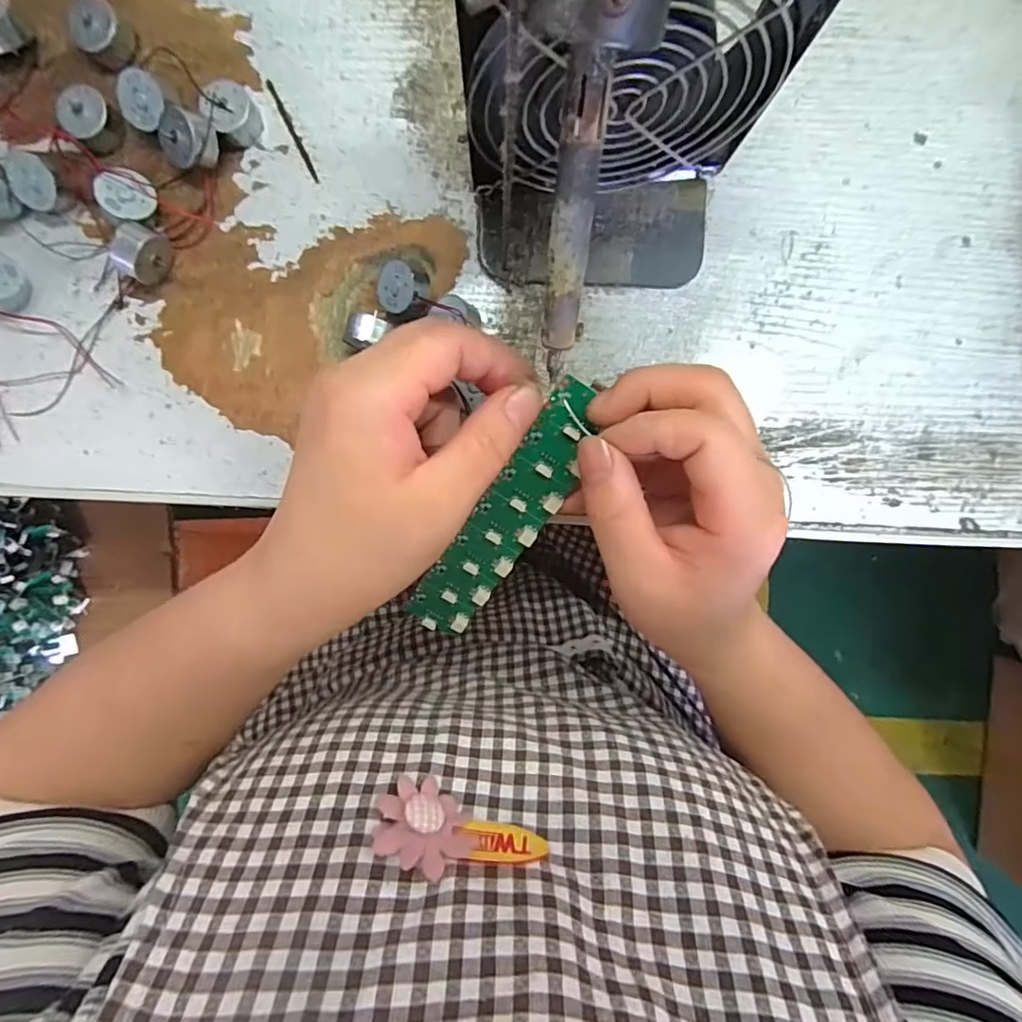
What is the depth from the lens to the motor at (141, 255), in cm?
25.5
